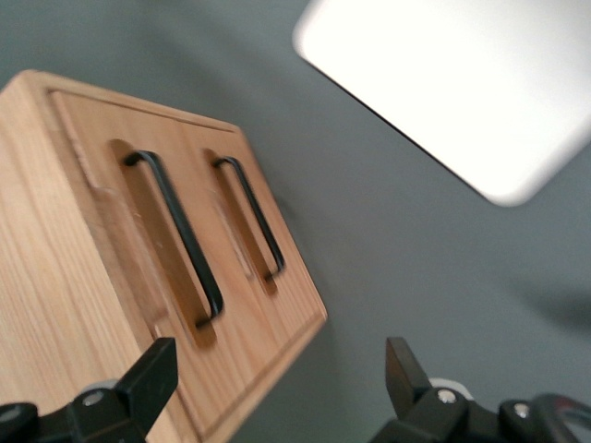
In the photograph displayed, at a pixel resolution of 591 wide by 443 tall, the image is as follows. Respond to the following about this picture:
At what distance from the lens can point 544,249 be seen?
44.6 cm

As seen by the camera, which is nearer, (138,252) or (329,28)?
(138,252)

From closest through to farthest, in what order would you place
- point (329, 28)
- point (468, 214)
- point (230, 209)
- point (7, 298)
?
point (7, 298) → point (230, 209) → point (468, 214) → point (329, 28)

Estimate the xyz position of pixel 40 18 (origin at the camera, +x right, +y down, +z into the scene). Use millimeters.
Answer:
(-514, -403, 700)

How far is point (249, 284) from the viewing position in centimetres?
40.4

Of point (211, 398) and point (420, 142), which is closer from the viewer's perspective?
point (211, 398)

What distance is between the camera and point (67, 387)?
0.930 ft

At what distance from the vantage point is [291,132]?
545 millimetres

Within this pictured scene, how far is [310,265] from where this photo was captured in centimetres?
56.0

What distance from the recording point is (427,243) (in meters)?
0.495

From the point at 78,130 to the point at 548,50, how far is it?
0.510 metres

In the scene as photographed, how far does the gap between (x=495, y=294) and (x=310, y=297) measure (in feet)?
0.829

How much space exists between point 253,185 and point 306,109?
5.44 inches

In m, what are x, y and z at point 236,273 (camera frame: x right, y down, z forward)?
(-0.069, 0.057, 0.390)

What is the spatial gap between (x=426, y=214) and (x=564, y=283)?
187 millimetres

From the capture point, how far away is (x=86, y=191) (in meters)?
0.270

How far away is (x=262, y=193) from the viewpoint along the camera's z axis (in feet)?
1.776

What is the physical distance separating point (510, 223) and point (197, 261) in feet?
1.281

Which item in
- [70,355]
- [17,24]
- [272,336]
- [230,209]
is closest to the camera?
[70,355]

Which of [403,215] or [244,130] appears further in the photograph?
[244,130]

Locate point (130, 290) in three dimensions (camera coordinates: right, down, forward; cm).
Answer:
(-12.7, 5.1, 26.6)

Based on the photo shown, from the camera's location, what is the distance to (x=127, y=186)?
304 millimetres

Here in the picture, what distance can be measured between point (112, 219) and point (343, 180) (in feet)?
1.086
